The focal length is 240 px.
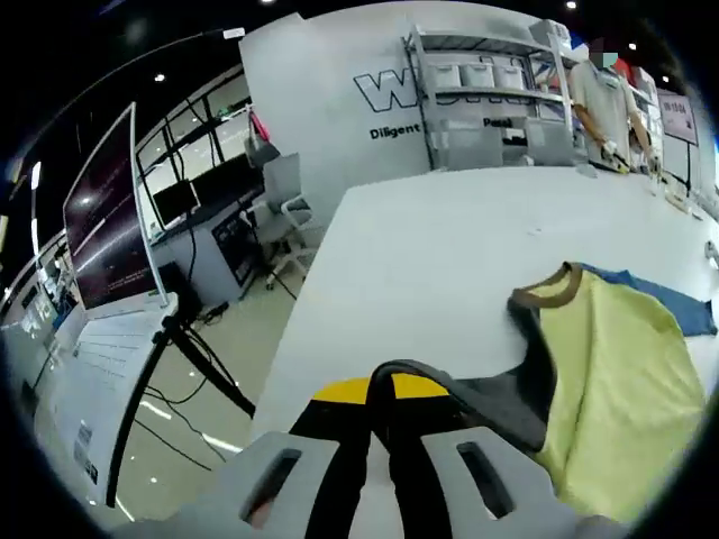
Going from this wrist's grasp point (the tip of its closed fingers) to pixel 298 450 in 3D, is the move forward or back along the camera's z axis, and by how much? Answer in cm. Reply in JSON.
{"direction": "back", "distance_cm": 7.2}

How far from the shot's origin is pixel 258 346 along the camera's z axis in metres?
1.423

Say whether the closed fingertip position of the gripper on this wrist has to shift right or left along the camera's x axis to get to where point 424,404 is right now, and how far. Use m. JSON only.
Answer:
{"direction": "right", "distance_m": 0.024}

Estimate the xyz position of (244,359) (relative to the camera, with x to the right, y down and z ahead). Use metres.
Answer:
(-0.787, 0.589, 1.331)

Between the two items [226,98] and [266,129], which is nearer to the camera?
[266,129]

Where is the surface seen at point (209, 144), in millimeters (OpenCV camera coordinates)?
(-2325, -1865, 2639)

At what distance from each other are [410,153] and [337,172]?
821 mm

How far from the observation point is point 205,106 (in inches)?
89.91

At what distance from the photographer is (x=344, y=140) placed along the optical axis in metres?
2.276

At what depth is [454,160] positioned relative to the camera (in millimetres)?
1703

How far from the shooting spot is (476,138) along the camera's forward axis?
157.7 centimetres

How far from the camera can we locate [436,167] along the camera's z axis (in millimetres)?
2262

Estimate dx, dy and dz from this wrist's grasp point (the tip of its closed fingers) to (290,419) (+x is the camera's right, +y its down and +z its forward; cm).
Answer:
(-7.9, 11.2, 8.8)

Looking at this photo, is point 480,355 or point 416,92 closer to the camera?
point 480,355

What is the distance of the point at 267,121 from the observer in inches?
80.69

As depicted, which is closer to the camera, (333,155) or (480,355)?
(480,355)

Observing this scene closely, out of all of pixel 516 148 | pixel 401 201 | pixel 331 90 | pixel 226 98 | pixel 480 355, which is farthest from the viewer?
pixel 226 98

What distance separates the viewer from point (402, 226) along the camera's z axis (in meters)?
0.543

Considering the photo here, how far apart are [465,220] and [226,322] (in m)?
1.907

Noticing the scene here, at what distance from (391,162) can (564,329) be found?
2508 mm

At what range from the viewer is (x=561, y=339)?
197mm

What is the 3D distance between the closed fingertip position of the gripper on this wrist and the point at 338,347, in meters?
0.175

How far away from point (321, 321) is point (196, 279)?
6.414 ft

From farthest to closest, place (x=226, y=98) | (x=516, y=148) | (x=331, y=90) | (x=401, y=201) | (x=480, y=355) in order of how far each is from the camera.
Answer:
(x=226, y=98)
(x=331, y=90)
(x=516, y=148)
(x=401, y=201)
(x=480, y=355)

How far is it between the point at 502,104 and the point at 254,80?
2.789m

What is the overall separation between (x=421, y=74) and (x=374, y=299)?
2463mm

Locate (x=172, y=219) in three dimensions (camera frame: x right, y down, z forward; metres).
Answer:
(-1.993, -0.514, 1.831)
